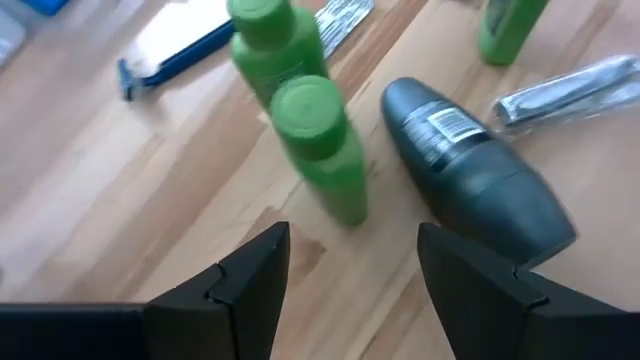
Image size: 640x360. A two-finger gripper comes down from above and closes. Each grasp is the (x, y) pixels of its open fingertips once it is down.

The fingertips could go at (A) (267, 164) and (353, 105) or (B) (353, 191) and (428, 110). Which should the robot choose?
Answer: A

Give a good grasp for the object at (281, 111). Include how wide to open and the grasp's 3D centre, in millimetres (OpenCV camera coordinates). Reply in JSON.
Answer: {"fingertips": [[282, 197], [375, 119]], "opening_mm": 45, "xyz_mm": [3, -9, 120]}

